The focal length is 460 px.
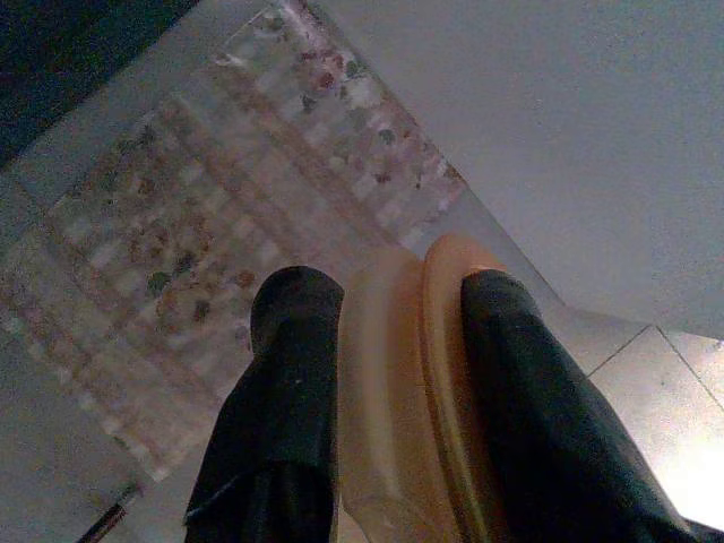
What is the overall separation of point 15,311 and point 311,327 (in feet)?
2.500

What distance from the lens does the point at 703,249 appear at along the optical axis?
326mm

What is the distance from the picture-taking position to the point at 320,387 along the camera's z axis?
6.1cm

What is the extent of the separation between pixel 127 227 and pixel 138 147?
11.4 centimetres

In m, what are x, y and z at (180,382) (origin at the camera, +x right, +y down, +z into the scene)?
(-0.270, 0.158, 0.664)

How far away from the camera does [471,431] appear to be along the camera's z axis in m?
0.062

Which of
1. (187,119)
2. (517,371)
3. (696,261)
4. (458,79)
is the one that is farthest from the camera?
(187,119)

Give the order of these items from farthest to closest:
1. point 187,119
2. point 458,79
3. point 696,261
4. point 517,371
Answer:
1. point 187,119
2. point 458,79
3. point 696,261
4. point 517,371

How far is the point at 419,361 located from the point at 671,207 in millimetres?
332

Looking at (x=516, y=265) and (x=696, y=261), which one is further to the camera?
(x=516, y=265)

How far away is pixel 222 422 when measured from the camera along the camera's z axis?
0.200ft

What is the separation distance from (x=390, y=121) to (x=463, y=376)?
2.034 feet

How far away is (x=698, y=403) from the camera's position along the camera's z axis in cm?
69.2

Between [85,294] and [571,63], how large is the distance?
2.175 feet

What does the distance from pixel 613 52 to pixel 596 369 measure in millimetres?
540

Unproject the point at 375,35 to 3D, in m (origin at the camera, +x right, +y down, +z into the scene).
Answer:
(0.010, -0.284, 0.542)

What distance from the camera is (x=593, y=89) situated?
0.301m

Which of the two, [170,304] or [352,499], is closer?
[352,499]

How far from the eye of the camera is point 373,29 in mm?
534

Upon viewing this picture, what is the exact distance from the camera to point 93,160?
638 mm

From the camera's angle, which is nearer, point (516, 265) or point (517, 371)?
point (517, 371)

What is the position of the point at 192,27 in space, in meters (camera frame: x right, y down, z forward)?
(-0.240, -0.341, 0.629)

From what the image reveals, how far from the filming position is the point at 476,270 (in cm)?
9.3
